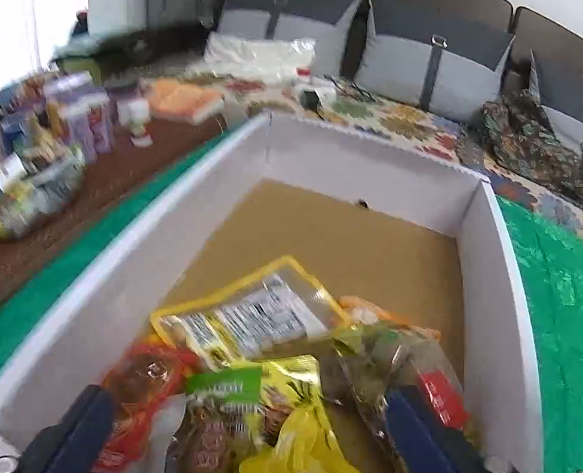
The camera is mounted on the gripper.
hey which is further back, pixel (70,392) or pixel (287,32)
Pixel (287,32) is further.
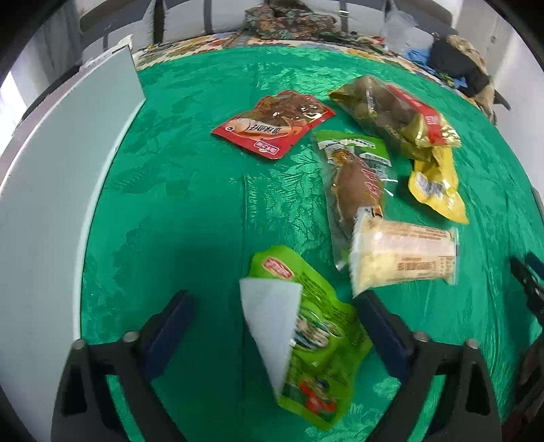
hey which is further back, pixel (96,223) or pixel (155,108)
Pixel (155,108) is further.
